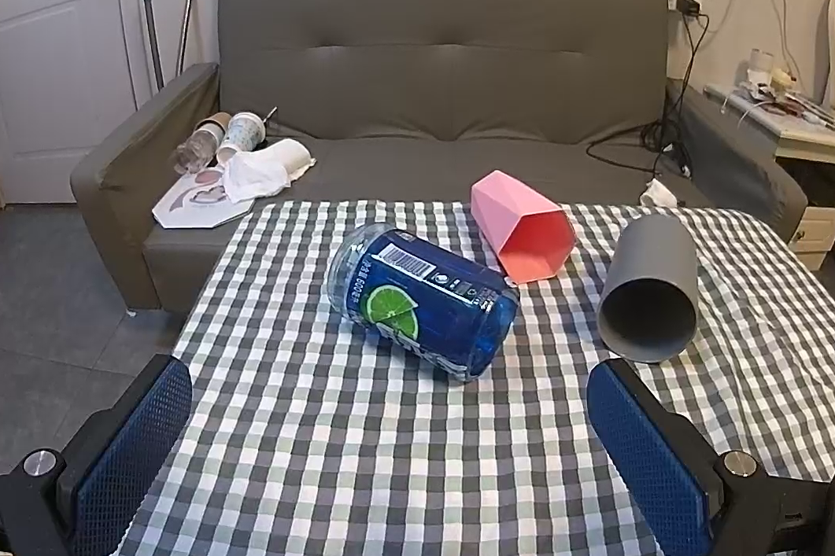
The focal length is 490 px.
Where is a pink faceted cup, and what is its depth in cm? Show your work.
Position in the image: (525, 236)
Edge pixels: (488, 246), (554, 203)
Size in the image = √((554 − 488)² + (246 − 203)²) = 79 px
True size ≈ 6.1 cm
Distance = focal length × true size ÷ size in the image = 490 × 6.1 ÷ 79 = 37.8 cm
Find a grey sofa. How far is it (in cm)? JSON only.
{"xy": [438, 63], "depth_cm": 110.7}
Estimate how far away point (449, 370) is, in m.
0.272
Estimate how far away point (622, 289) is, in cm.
33.3
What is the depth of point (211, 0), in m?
1.160
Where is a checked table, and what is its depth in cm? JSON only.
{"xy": [375, 511], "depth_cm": 21.4}
